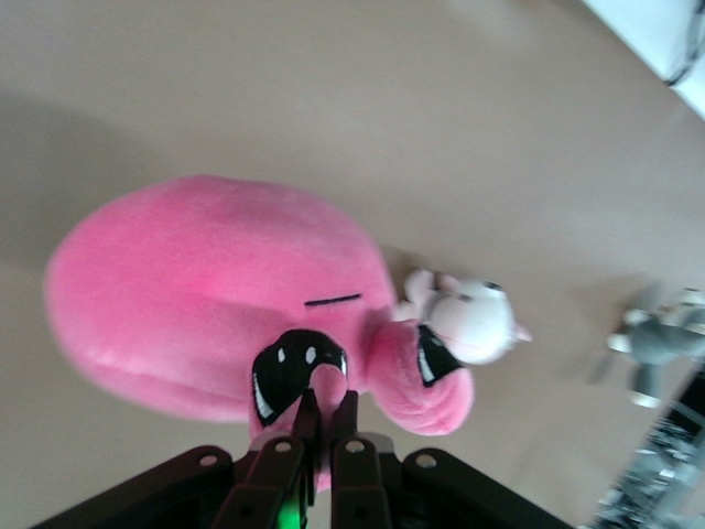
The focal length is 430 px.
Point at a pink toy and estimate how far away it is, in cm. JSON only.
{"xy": [209, 297], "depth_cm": 17.5}
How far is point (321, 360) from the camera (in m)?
0.163
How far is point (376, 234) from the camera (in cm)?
60.3
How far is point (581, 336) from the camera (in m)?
0.938
